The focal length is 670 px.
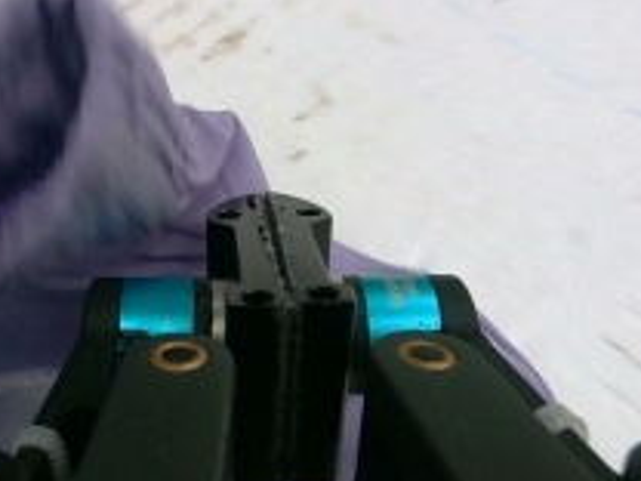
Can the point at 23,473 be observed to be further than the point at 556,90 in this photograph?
No

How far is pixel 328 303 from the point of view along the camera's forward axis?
8.9 cm

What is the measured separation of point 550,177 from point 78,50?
0.390 ft

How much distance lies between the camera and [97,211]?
128mm

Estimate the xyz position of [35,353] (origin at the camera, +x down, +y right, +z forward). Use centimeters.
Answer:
(2.3, -5.9, 13.1)

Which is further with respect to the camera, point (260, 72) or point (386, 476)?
point (260, 72)

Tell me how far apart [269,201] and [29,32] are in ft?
0.226

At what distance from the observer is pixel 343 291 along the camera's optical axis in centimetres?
9.2

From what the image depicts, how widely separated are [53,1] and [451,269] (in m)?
0.108

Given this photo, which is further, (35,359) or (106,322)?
(35,359)

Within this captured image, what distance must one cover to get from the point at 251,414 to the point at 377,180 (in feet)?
0.317

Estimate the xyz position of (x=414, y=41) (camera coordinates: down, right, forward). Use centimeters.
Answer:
(-5.7, 2.6, 20.4)

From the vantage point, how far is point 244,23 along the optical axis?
201 millimetres

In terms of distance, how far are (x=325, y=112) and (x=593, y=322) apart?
83 mm

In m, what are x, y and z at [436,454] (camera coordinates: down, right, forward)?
(0.020, 0.010, 0.063)

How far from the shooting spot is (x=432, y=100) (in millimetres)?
192

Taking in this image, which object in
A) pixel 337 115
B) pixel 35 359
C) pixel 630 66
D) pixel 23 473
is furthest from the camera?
pixel 630 66

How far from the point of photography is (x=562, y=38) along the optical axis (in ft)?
0.694

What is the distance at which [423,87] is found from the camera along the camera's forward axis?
19.5 cm

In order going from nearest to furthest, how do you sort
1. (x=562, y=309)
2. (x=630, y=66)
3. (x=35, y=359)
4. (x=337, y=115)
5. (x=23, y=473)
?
(x=23, y=473) → (x=35, y=359) → (x=562, y=309) → (x=337, y=115) → (x=630, y=66)

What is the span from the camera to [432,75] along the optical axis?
19.8cm

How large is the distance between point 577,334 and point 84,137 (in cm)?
11.4

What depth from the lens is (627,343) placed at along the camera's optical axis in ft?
0.520
